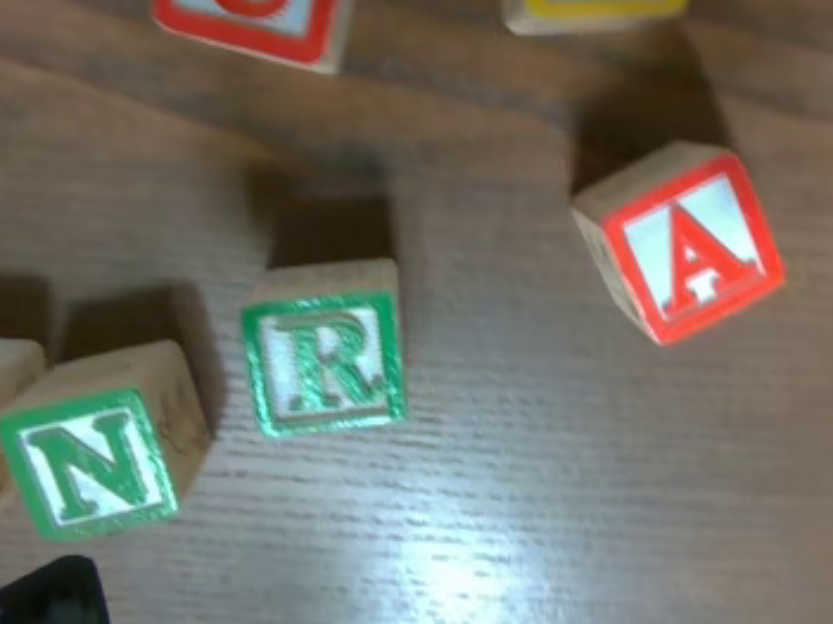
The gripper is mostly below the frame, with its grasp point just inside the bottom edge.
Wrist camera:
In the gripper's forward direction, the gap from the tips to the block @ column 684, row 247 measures 7 centimetres.
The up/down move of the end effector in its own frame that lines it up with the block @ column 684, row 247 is 2 centimetres up.
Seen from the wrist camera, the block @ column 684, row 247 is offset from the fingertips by 4 centimetres right.
